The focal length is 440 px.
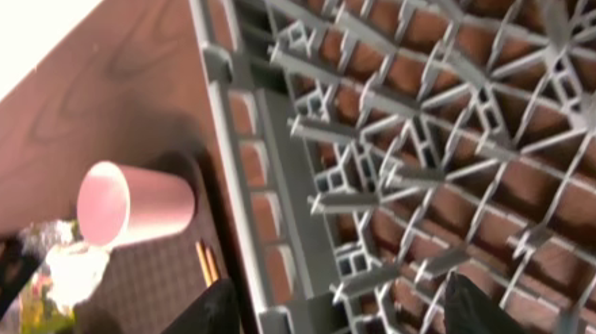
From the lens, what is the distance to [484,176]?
28.7 cm

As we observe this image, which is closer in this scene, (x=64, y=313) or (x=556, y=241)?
(x=556, y=241)

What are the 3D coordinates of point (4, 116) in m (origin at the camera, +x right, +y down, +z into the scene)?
(-0.449, -0.078, 0.725)

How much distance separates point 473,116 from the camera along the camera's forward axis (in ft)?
0.957

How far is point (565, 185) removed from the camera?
25.1 centimetres

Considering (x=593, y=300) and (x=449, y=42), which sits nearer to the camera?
(x=593, y=300)

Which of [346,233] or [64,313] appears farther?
[64,313]

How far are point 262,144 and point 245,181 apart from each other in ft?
0.134

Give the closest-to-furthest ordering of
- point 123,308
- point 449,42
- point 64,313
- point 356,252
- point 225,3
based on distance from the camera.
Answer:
point 449,42
point 356,252
point 225,3
point 123,308
point 64,313

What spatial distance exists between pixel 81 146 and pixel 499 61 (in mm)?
518

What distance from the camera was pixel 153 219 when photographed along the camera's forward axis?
41.3cm

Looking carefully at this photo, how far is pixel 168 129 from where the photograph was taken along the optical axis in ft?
1.631

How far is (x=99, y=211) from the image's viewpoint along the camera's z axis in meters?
0.434

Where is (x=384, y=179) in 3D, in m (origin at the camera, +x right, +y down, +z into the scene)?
(0.065, 0.009, 0.325)

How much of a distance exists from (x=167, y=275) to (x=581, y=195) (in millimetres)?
395

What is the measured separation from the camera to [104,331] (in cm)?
53.5

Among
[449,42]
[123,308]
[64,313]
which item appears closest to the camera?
[449,42]

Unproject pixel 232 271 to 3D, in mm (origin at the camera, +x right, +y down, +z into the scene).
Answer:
(-60, 98, 428)

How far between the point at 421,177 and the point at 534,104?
87 millimetres

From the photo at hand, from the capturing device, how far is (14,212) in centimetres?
68.6

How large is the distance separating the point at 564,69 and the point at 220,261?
0.332m

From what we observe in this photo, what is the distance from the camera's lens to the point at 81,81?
0.604 meters

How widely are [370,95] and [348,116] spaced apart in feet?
0.175
